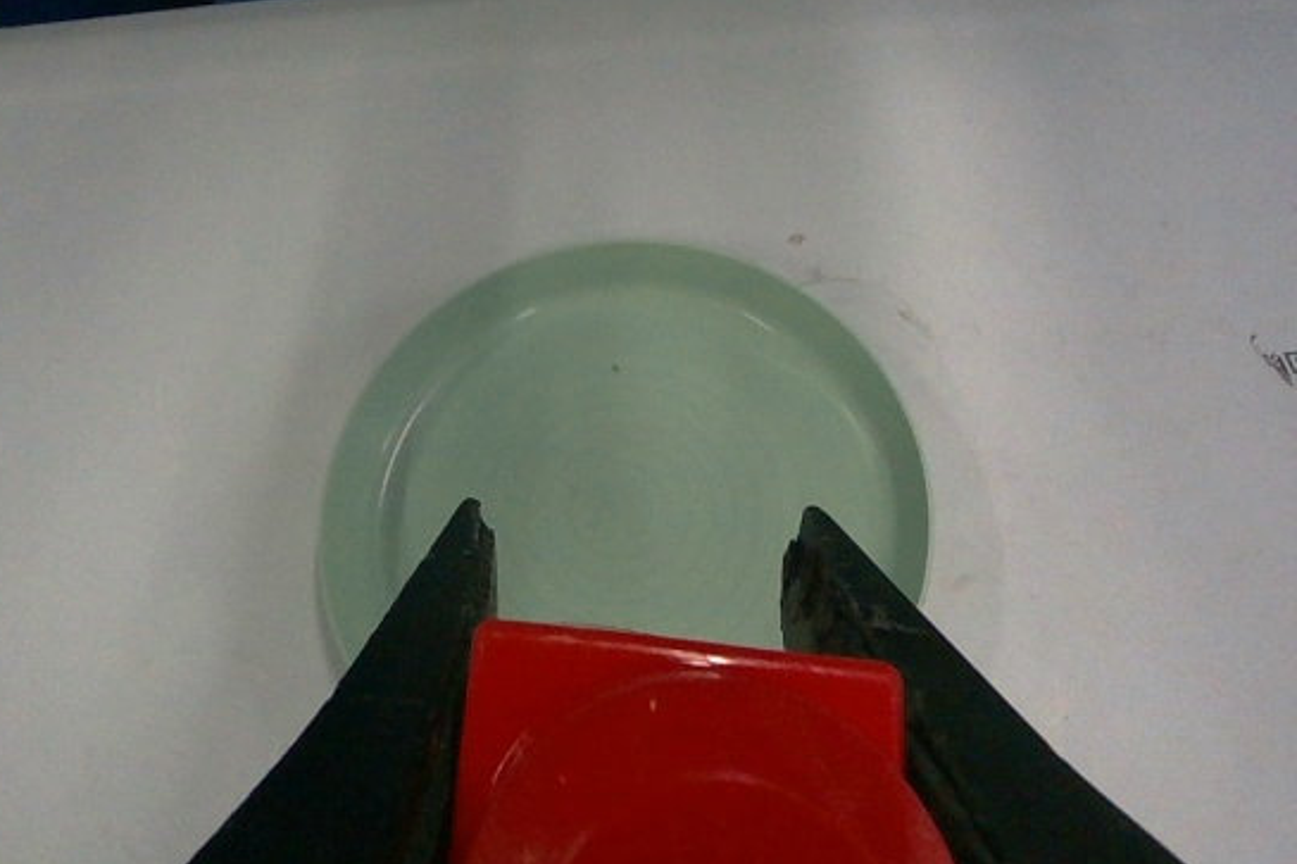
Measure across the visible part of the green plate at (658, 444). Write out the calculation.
Real size ~ 19.0 cm
Edge pixels: (331, 463), (913, 431)
Size in the image = sqrt((913 - 331)**2 + (463 - 431)**2) = 583 px
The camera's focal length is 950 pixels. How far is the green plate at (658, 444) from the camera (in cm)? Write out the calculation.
Depth = focal length * real size / size in the image = 950 * 19.0 / 583 = 31.0 cm
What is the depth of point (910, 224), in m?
0.350
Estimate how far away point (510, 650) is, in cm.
7.1
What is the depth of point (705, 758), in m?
0.062
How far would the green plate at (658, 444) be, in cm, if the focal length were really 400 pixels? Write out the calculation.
Depth = focal length * real size / size in the image = 400 * 19.0 / 583 = 13.0 cm
